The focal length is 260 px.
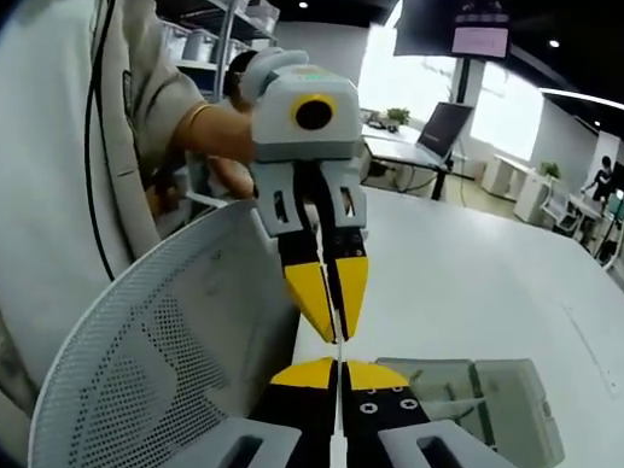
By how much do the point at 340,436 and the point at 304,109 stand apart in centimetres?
27.6

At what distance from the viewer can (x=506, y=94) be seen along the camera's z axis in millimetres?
3426

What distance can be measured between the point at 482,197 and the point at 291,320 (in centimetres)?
432.7

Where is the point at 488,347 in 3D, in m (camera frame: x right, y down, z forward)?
(0.253, 0.166, 0.278)

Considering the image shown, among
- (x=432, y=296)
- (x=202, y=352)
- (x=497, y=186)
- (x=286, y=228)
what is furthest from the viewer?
(x=497, y=186)

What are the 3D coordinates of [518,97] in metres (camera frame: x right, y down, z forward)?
(4.053, -2.904, 3.334)

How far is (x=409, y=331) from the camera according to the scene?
12.28 inches

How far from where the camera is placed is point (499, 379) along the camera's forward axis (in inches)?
8.09

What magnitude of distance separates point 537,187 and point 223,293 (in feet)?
13.295

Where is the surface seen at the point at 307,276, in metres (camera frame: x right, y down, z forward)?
(-0.003, 0.025, 0.150)

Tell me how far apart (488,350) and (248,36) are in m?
3.867

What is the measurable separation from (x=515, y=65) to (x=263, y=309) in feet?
20.020

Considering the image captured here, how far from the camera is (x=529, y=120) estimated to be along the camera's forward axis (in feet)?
11.233

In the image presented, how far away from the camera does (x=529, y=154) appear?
3.703 metres

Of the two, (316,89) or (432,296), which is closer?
(316,89)

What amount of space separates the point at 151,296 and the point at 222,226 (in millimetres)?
103

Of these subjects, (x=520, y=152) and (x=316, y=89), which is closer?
(x=316, y=89)

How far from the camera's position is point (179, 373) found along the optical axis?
0.544ft

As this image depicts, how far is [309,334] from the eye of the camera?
0.300 metres

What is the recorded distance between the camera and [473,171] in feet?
13.983

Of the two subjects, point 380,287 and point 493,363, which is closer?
point 493,363

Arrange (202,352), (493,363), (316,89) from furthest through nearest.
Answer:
(493,363), (202,352), (316,89)

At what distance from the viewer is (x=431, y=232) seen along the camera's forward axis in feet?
1.882
